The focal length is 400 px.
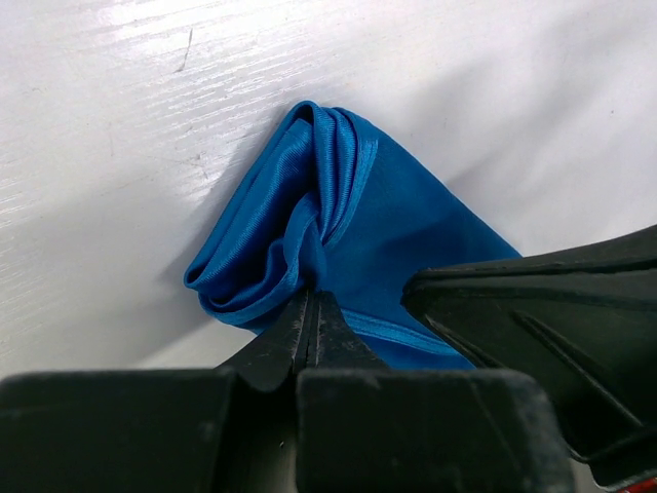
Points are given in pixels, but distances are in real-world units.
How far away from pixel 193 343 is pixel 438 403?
0.133 metres

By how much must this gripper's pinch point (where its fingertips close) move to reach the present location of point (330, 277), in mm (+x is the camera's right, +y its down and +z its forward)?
(5, -6, 13)

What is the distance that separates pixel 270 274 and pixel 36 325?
0.070 m

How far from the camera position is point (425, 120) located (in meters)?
0.175

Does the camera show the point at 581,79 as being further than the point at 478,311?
Yes

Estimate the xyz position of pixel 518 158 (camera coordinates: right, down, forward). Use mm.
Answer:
(106, -53, 225)

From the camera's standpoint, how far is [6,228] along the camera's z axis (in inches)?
4.11

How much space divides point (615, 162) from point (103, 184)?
33.8cm

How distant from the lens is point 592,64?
9.18 inches

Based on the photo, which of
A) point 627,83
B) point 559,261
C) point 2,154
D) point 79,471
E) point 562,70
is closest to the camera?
point 79,471

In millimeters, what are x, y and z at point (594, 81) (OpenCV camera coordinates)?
(160, -103, 241)

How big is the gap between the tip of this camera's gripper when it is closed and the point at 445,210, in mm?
80

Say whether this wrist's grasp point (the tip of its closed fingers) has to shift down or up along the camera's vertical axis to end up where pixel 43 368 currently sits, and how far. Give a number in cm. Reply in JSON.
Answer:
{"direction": "down", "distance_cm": 1.9}

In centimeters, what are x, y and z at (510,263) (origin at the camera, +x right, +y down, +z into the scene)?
(5.8, 0.4, 12.9)

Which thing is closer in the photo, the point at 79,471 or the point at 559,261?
the point at 79,471

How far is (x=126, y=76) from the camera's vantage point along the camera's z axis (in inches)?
4.23

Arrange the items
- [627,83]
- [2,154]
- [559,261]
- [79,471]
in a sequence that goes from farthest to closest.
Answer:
[627,83], [559,261], [2,154], [79,471]

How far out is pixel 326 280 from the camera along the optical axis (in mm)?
162

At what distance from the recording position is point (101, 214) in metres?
0.116

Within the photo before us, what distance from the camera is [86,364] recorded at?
129 millimetres

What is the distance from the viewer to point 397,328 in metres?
0.189

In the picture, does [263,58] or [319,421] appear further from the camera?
[263,58]

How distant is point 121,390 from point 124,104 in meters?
0.101

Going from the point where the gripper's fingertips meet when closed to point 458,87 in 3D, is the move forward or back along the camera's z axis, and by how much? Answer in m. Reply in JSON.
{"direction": "forward", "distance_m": 0.029}

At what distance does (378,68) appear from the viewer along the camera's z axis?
152mm

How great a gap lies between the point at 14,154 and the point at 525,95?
21.8 centimetres

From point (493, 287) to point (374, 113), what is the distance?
0.265 ft
